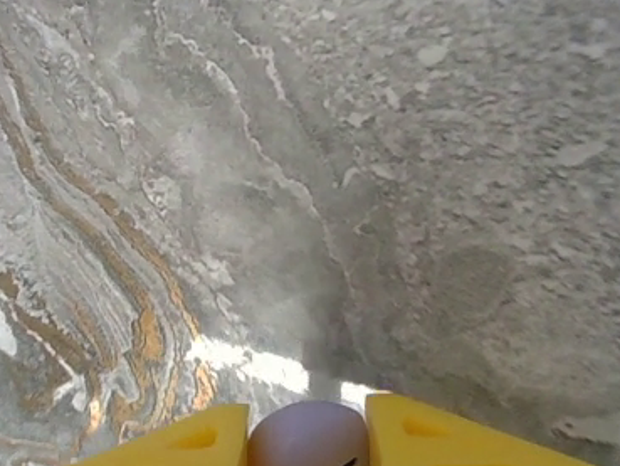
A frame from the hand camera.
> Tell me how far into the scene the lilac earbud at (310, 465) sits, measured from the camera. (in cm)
8.7
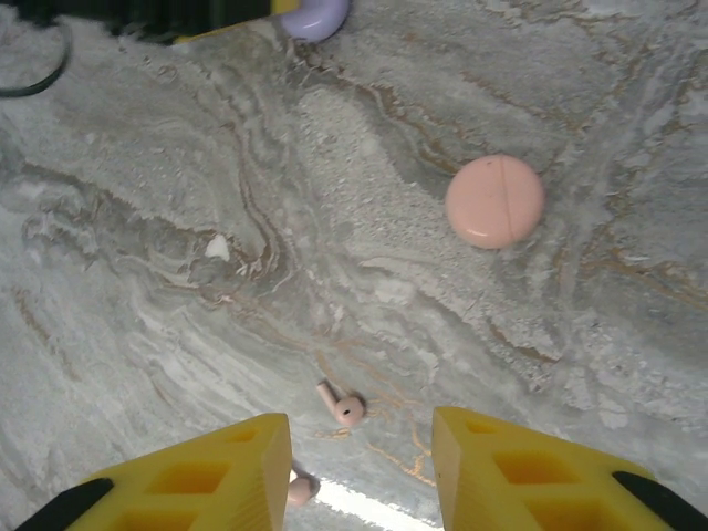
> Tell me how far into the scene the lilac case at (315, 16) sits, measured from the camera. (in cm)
27.9
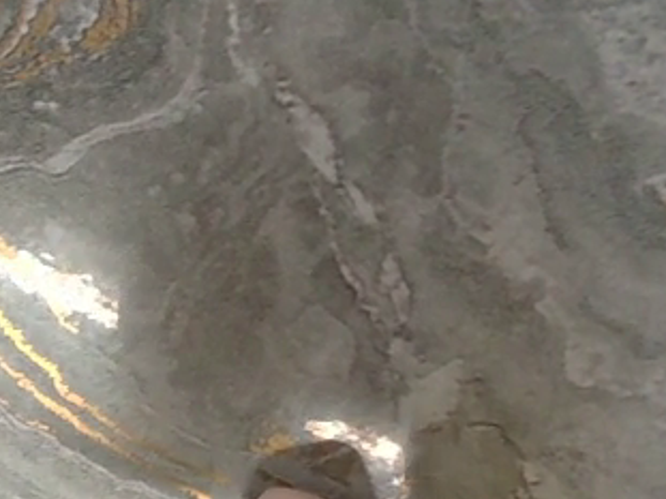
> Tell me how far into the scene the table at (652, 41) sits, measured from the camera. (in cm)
8.1
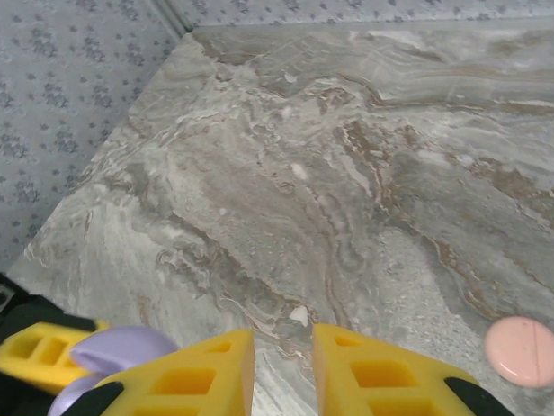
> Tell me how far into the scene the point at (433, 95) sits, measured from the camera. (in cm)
41.8
